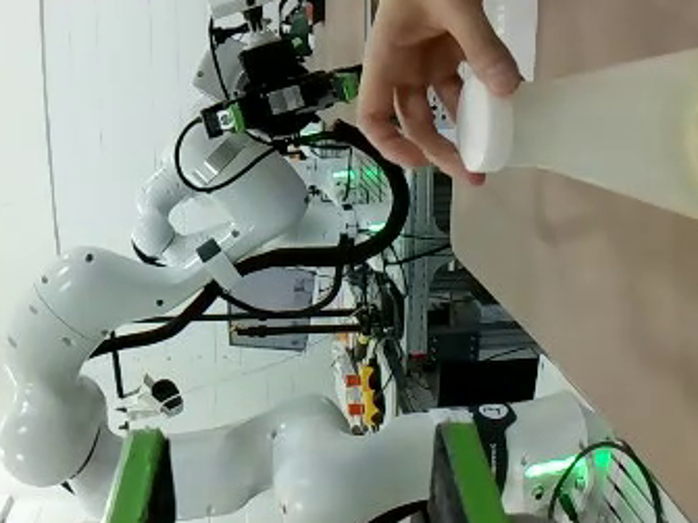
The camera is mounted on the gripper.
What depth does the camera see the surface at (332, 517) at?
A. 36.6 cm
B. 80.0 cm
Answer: B. 80.0 cm
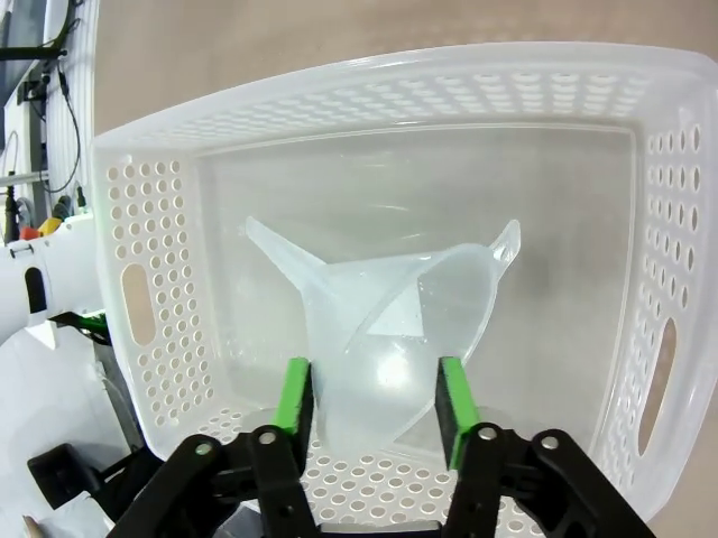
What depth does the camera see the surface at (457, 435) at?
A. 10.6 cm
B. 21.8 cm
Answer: A. 10.6 cm
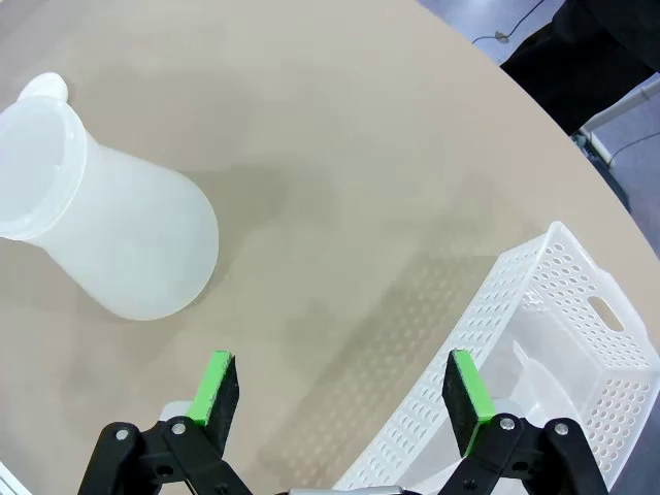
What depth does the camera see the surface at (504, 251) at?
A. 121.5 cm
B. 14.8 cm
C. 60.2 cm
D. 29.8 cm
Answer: D. 29.8 cm
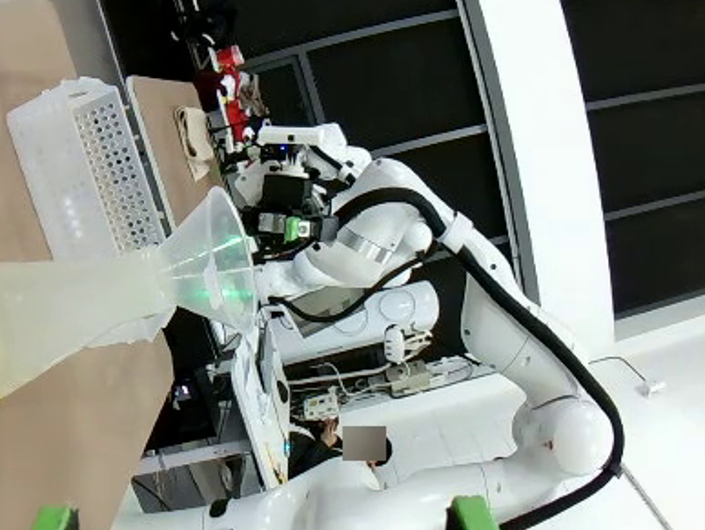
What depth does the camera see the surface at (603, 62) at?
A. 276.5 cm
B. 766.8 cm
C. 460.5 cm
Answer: C. 460.5 cm
